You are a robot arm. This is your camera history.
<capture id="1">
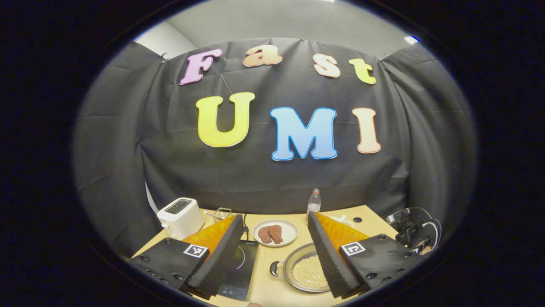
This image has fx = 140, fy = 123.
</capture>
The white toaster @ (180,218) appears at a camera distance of 0.419 m.
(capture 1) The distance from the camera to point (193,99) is 0.625 m.
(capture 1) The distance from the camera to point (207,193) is 0.730 m.
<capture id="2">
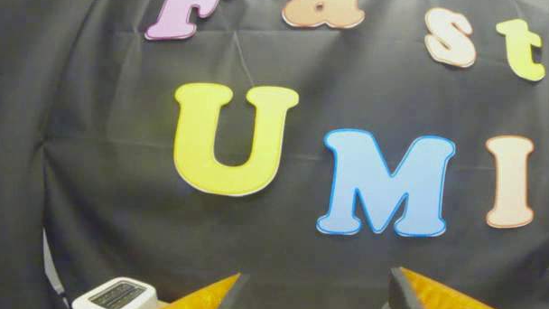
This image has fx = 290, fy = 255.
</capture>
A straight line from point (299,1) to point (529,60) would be 0.834 m long.
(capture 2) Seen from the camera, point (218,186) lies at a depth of 0.721 m.
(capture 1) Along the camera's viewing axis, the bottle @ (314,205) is 0.580 m out.
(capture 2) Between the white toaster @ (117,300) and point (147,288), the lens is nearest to the white toaster @ (117,300).
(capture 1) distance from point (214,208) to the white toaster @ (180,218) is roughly 0.345 m
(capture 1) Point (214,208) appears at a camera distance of 0.754 m.
